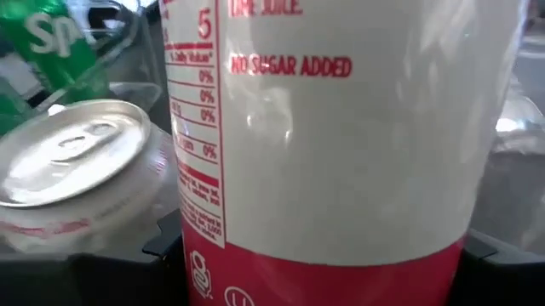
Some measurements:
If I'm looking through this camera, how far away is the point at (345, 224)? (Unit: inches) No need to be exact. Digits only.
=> 2
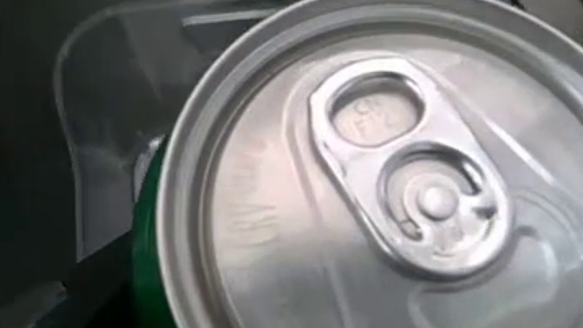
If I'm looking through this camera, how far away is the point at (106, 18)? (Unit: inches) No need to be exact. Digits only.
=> 8
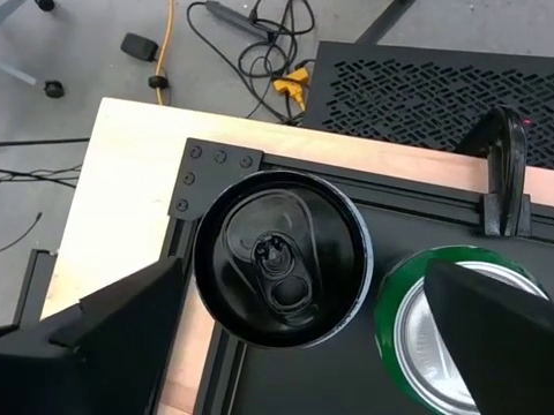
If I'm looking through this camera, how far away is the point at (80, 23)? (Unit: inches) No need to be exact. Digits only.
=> 56
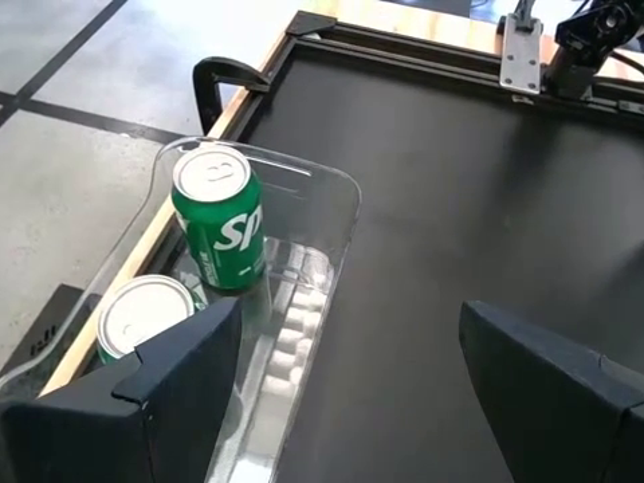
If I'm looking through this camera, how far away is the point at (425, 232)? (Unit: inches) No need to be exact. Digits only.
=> 18
